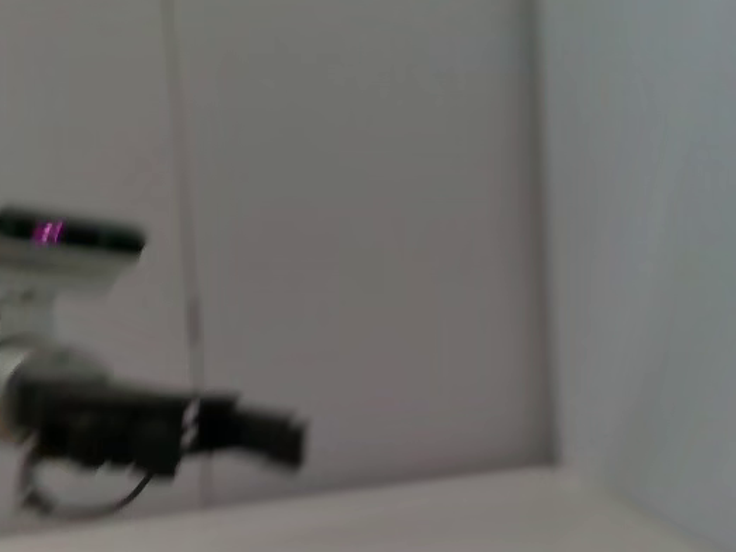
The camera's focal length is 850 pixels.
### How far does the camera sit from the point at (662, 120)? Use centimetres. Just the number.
67.8

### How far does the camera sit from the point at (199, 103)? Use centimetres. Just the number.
79.2

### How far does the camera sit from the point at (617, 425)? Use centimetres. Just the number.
79.6

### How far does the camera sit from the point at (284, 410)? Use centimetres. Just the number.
85.2

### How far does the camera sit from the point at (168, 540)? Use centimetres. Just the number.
74.9

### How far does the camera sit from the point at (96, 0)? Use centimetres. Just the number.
75.9

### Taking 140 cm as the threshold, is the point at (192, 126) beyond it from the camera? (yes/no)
No

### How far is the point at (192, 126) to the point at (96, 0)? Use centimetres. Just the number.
13.4

